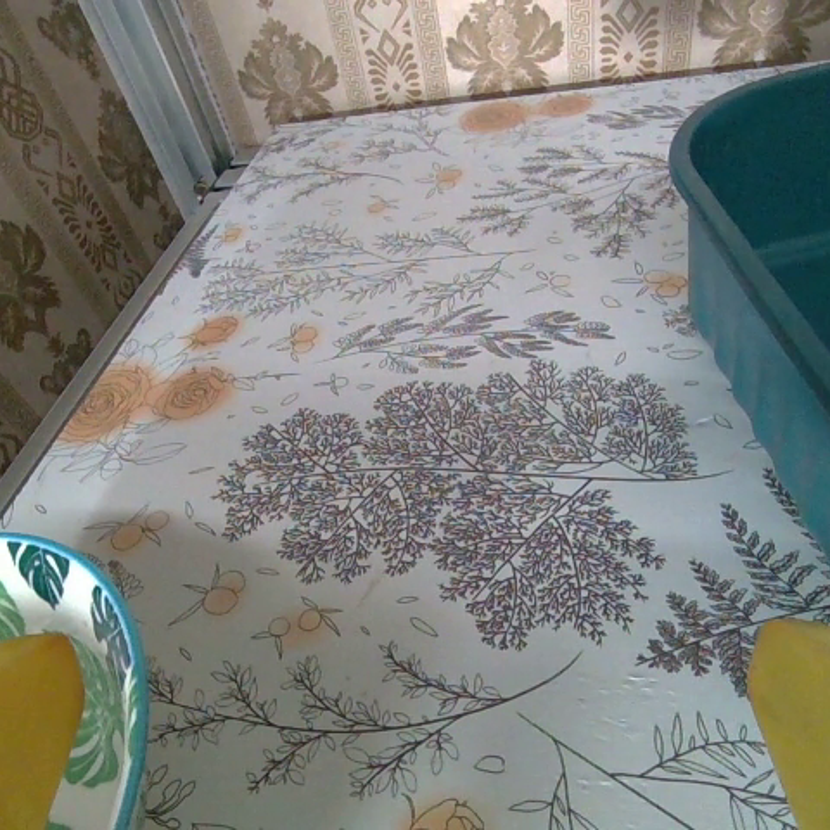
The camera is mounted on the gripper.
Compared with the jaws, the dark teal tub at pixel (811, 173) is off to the right.
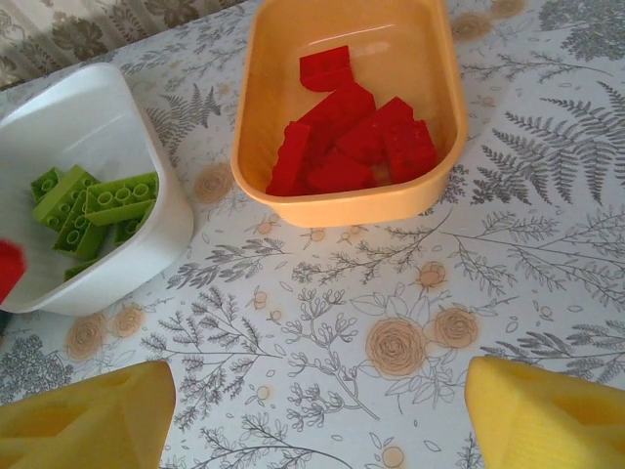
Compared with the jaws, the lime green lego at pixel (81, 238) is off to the left.
